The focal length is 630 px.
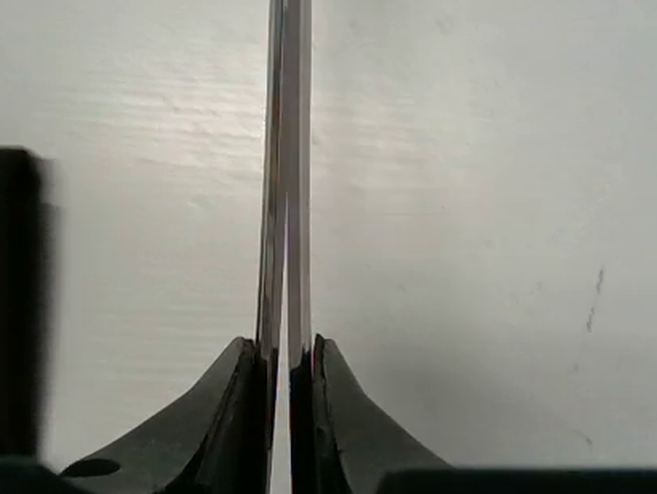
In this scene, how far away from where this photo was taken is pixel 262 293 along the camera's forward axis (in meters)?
0.259

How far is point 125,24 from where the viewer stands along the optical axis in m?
0.260

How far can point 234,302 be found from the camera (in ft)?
0.852

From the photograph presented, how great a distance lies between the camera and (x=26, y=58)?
0.862 ft

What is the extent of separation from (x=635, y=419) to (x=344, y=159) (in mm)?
158

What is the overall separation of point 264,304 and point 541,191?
120 millimetres

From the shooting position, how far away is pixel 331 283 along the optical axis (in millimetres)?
257

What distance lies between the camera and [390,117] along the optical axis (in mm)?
254

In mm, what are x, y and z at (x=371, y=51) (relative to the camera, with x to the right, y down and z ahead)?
(17, -77, 254)

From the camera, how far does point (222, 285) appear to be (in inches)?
10.23

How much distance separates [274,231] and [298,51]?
0.238ft

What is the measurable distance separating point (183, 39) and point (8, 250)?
0.365 feet

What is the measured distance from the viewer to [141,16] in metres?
0.259

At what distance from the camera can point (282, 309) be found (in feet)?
0.848

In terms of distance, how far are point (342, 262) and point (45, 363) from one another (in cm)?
13.6

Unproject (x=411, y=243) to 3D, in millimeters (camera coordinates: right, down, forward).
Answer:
(33, -1, 255)

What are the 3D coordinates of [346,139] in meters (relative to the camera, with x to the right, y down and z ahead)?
(0.007, -0.043, 0.256)

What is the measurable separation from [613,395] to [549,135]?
108mm
